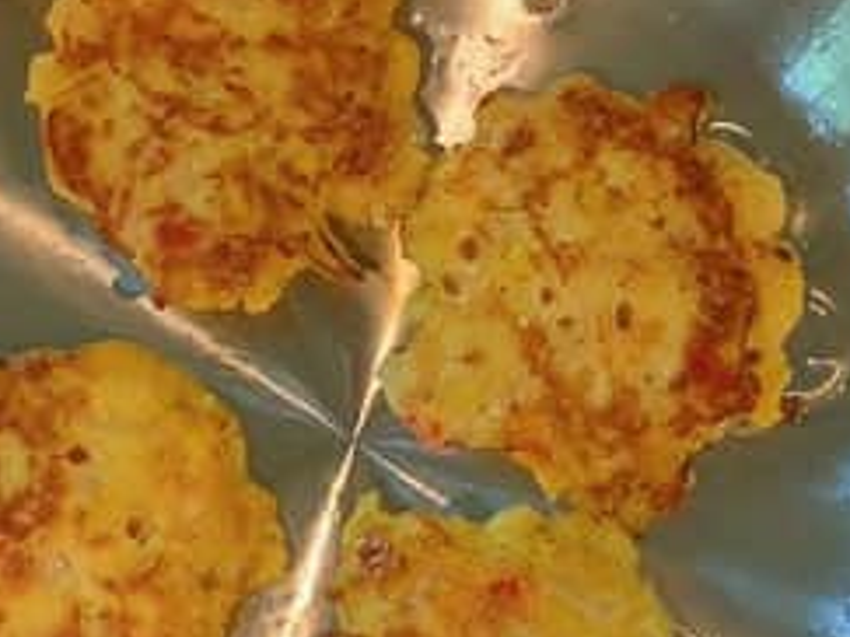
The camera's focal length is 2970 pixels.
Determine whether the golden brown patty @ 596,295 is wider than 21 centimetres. No
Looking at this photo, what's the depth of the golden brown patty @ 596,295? 603 millimetres
